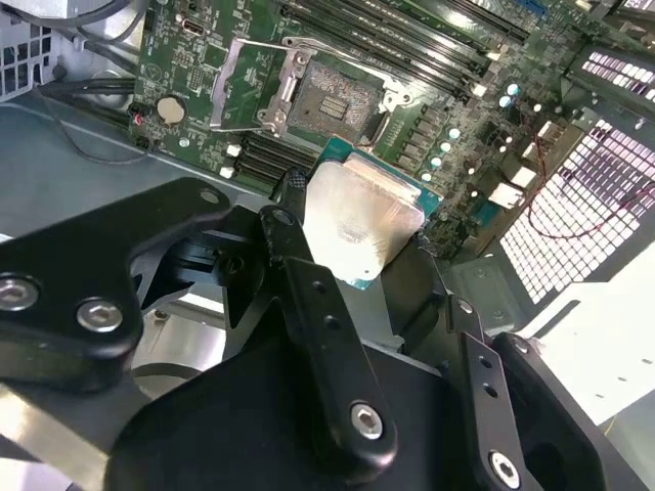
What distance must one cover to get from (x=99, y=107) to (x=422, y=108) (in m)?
0.26

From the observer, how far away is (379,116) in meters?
0.31

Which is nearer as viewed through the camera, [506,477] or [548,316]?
[506,477]

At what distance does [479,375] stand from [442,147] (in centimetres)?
25.7

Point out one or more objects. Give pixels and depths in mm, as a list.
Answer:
- cpu (363, 209): 141 mm

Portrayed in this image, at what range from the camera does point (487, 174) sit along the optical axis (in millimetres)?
332

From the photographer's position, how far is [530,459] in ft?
0.30

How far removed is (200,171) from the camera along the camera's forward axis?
33.6 centimetres

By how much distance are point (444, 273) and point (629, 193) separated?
5.54 inches

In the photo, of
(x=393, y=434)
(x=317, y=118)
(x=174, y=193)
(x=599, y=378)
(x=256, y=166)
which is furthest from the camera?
(x=599, y=378)

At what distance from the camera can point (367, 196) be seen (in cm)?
13.8

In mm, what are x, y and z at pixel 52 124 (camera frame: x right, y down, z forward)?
(-207, -91, 304)

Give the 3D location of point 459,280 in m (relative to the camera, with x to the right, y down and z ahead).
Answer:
(0.105, 0.029, 0.320)

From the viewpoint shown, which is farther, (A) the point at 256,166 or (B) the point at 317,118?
(A) the point at 256,166

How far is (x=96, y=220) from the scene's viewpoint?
0.252 feet

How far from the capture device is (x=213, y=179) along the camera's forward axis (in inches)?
13.21

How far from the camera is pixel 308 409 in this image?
6.5 cm

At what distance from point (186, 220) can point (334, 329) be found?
0.04 metres
